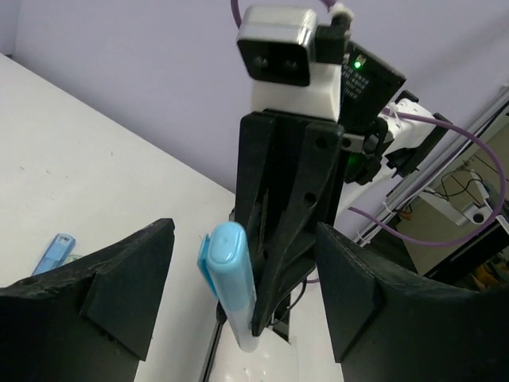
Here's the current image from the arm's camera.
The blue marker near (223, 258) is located 3cm from the end effector's fingertips.
